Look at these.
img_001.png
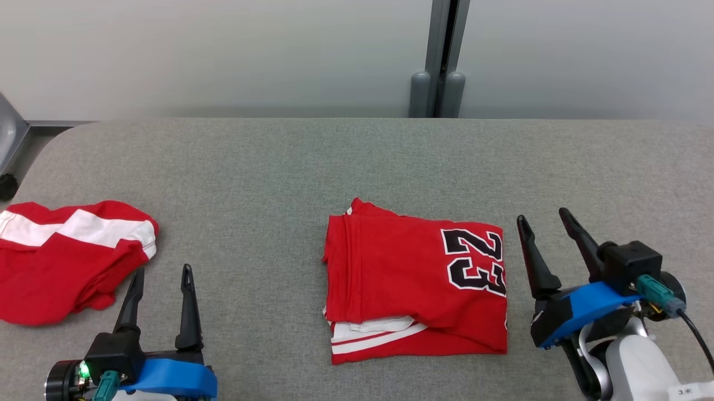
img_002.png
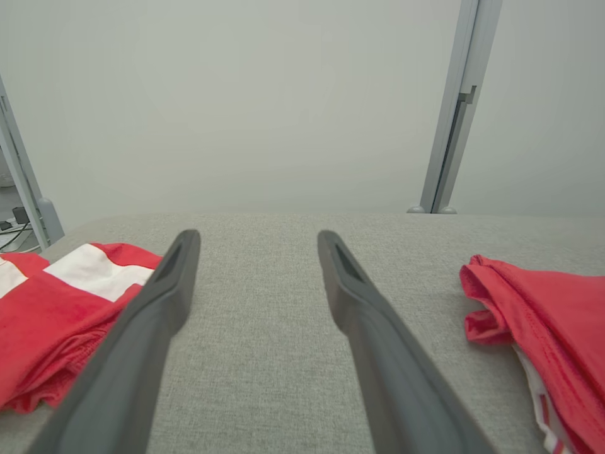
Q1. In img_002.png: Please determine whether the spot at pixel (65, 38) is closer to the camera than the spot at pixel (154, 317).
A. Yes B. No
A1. B

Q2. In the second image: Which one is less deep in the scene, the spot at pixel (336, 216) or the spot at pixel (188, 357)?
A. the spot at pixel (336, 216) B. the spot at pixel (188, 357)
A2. B

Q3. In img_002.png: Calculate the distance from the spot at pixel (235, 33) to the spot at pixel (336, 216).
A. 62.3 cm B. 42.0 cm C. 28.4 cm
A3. B

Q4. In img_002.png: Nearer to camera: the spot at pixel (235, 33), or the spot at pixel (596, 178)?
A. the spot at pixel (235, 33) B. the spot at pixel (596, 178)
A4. A

